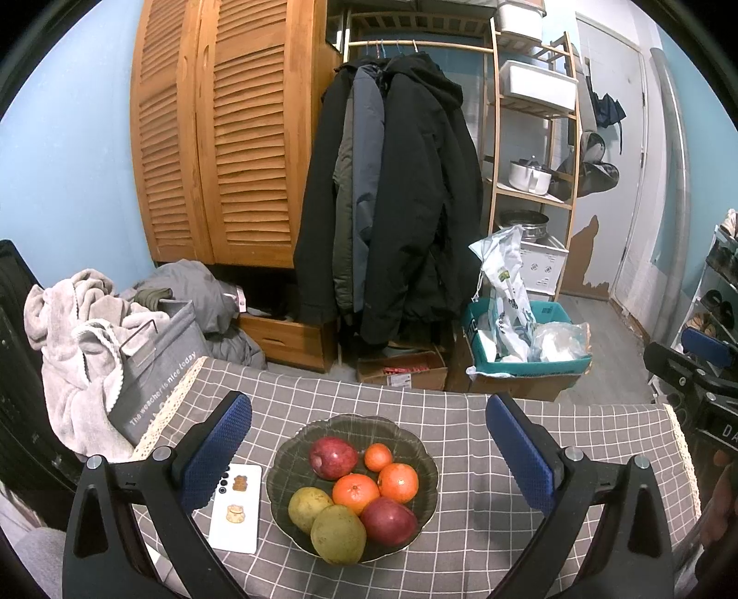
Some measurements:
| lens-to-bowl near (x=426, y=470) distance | 14 in |
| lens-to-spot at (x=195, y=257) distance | 34 in |
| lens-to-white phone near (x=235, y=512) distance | 12 in |
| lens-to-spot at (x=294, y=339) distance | 38 in |
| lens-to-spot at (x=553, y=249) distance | 29 in |
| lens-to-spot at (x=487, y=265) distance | 23 in |
